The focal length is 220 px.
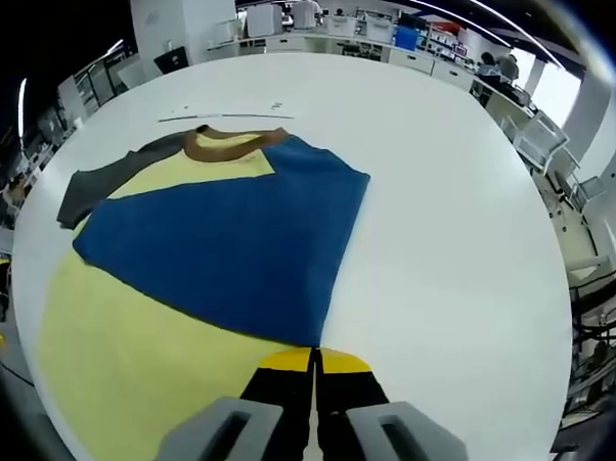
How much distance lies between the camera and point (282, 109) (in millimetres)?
282

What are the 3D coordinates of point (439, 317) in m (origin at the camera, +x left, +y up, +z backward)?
(-0.092, -0.059, -0.121)

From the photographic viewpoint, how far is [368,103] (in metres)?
0.304

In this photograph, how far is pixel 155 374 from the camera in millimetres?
96

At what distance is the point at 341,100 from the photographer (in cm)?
30.5

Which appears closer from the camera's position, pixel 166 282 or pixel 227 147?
pixel 166 282

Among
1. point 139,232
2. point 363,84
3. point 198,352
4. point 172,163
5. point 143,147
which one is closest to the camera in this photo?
point 198,352

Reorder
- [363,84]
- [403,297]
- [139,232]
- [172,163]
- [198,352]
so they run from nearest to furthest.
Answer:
[198,352], [403,297], [139,232], [172,163], [363,84]

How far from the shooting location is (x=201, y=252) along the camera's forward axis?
146 millimetres

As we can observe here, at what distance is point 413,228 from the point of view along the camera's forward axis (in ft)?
0.534

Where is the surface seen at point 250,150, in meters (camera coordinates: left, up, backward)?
(0.061, 0.085, -0.212)

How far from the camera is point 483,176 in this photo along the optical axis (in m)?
0.214

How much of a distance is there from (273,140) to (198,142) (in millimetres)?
104

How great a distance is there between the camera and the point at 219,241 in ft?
0.495

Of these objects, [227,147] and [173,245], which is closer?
[173,245]

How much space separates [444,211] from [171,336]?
9.81 inches

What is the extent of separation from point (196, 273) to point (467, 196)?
268mm

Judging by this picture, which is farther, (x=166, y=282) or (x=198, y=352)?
(x=166, y=282)

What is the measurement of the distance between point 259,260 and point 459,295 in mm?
152

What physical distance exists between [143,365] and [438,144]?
0.398 metres

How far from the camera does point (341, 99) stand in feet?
1.009

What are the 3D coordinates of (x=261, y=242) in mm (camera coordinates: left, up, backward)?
(33, -9, -150)

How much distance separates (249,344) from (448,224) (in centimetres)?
18.8
